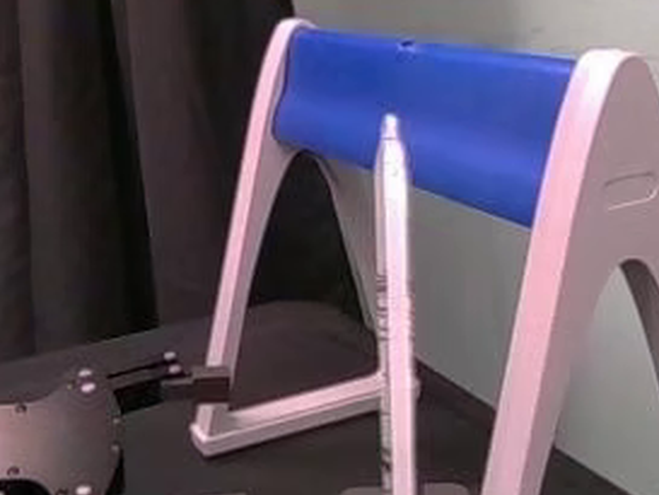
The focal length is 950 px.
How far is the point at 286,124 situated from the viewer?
574mm

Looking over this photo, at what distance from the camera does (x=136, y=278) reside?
1153mm

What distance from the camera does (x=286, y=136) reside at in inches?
22.61

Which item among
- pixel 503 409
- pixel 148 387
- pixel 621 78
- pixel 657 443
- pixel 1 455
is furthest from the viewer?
pixel 657 443

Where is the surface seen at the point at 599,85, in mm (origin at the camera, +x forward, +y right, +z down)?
(342, 99, -59)

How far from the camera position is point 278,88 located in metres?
0.582

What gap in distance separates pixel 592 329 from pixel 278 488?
48.9 cm

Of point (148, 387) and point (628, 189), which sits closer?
point (628, 189)

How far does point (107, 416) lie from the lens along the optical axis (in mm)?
429

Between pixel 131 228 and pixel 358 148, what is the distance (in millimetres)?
681

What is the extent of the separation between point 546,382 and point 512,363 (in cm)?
1.8

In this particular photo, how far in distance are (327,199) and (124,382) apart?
79.7 cm

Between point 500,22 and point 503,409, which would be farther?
point 500,22

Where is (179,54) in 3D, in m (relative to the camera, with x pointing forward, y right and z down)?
(0.949, -0.150, -0.195)

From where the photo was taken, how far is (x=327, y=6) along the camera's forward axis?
1.337 m

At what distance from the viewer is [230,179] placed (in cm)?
101.2

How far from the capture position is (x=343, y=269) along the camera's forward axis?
4.171 ft
